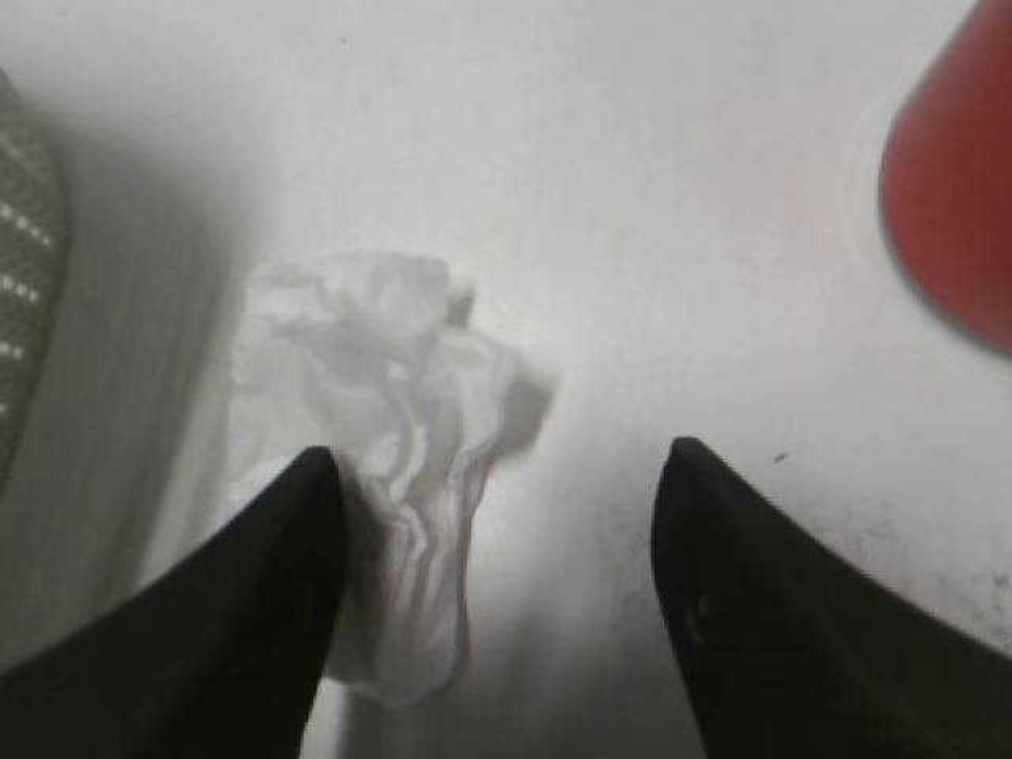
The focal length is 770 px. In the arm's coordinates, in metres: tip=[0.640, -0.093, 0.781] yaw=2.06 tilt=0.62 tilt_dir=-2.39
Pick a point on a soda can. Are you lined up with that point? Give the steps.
Soda can: pixel (957, 173)
Going straight down, the gripper lands at: (502, 513)
Offset right in the picture ≈ 0.062 m
Offset up in the picture ≈ 0.043 m
Picture right, in the arm's axes = (cos(yaw), sin(yaw)) = (cos(2.06), sin(2.06)) = (-0.470, 0.883)
Picture up, in the arm's axes = (-sin(yaw), cos(yaw)) = (-0.883, -0.470)
Move = offset right × picture right + offset up × picture up = 0.062 × (-0.470, 0.883) + 0.043 × (-0.883, -0.470) = (-0.067, 0.035) m
Goal = tip + move = (0.640, -0.093) + (-0.067, 0.035) = (0.573, -0.058) m
Length of the move = √((-0.067)² + 0.035²) = 0.076 m
Lined up (within 0.02 m)? 0.076 ≥ 0.02, so no
